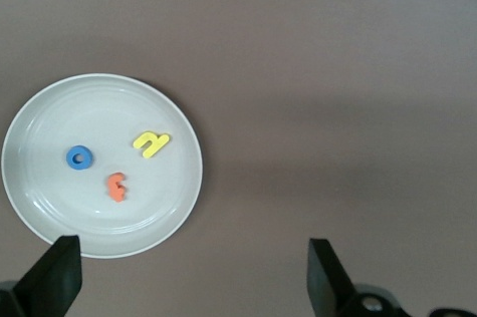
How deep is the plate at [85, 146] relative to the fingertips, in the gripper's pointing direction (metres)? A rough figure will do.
0.24 metres.
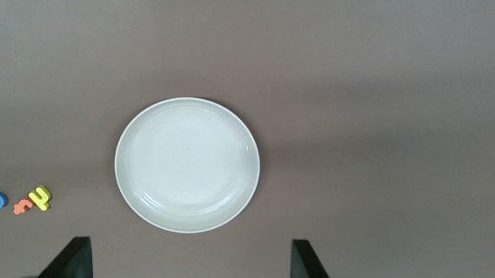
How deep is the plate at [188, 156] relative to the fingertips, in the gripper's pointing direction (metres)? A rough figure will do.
0.32 metres.
